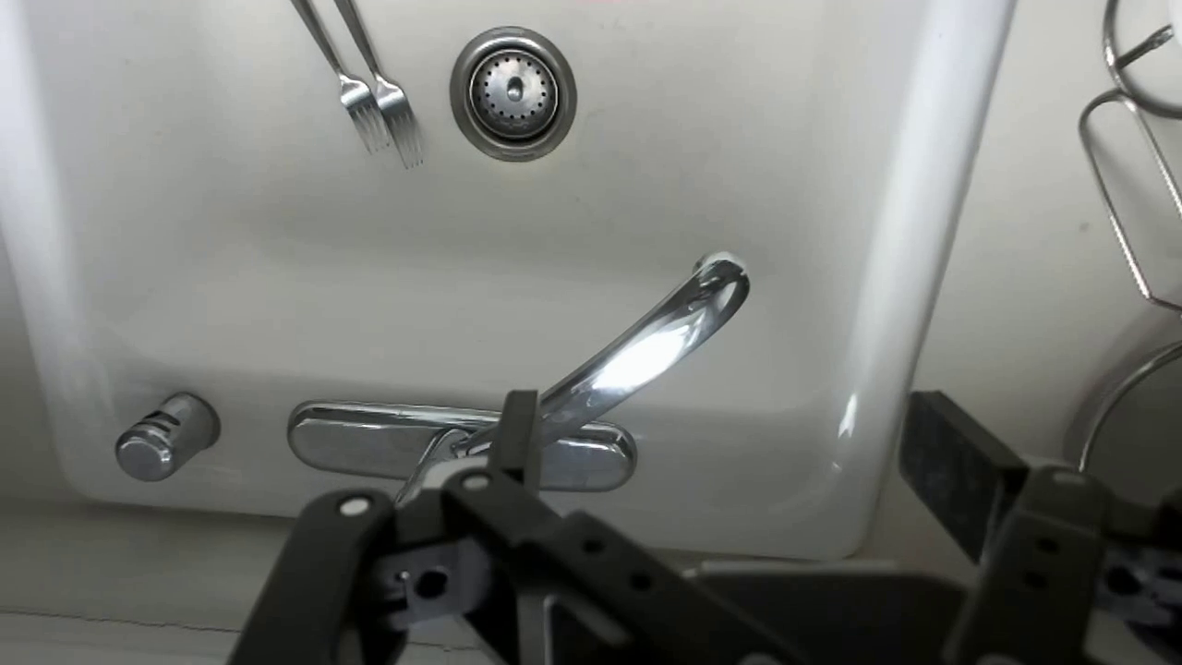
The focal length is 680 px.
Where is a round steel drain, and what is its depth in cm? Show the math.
Pixel: (511, 75)
Endpoints: (451, 94), (575, 94)
Size in pixels = 575 − 451 = 124 px
True size ≈ 11.3 cm
Distance = focal length × true size / size in pixels = 680 × 11.3 / 124 = 62.0 cm
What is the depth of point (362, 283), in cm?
66.9
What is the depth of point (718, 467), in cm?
50.3
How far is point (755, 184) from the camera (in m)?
0.625
